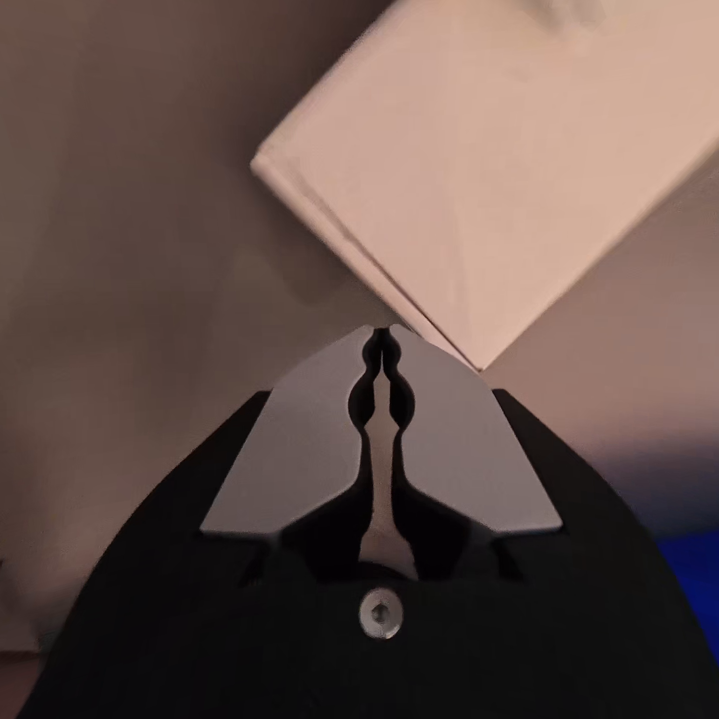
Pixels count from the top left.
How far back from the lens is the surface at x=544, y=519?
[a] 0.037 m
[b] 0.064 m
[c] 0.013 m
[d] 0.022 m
[b] 0.064 m
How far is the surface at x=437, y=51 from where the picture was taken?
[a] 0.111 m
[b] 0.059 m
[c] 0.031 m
[a] 0.111 m
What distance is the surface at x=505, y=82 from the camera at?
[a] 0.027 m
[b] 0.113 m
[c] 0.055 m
[b] 0.113 m
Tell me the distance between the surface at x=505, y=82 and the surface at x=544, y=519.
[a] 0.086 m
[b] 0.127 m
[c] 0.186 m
[b] 0.127 m
